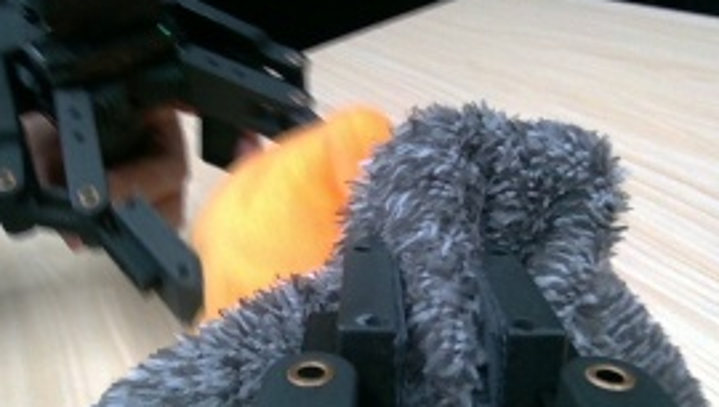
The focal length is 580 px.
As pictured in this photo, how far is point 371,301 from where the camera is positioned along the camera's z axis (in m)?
0.08

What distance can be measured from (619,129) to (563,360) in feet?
1.09

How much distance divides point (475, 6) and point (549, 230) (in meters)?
0.59

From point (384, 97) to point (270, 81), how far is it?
10.67 inches

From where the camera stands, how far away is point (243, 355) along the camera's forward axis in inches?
3.41

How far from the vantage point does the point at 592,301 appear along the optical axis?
0.09m

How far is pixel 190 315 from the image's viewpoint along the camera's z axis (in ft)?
0.51

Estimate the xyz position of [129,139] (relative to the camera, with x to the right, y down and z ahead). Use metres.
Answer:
(-0.090, -0.025, 0.230)

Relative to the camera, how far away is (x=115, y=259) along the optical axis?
0.16 metres

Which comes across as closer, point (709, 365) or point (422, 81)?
point (709, 365)

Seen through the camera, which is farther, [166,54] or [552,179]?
[166,54]

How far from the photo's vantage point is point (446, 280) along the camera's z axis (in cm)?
8.6

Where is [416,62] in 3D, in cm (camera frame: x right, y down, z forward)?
(5.2, -12.5, 52.5)

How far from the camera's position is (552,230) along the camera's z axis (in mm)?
97

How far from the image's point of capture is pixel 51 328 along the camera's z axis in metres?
0.30

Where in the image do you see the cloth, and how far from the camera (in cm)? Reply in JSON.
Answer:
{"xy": [470, 211], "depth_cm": 9.1}

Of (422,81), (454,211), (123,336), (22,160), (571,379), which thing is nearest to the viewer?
(571,379)

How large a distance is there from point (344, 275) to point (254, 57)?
0.514ft

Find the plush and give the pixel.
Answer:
(267, 211)
